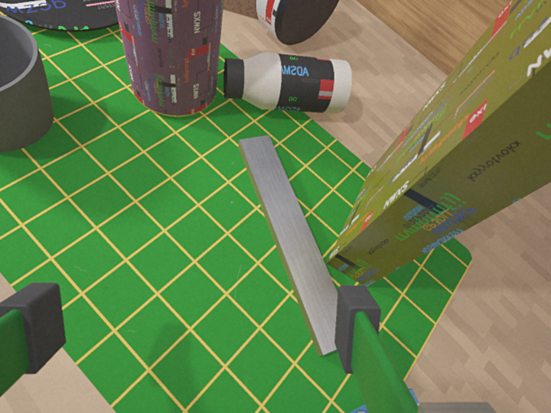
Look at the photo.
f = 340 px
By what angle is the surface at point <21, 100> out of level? Roughly 83°
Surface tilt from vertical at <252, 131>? Roughly 90°
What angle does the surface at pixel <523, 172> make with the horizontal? Roughly 90°
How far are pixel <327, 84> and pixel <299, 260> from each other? Roughly 14.0 cm
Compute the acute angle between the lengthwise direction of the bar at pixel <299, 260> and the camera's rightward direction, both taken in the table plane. Roughly 69°
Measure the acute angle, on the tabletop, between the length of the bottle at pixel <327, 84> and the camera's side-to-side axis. Roughly 7°
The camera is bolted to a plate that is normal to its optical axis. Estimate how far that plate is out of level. Roughly 31°
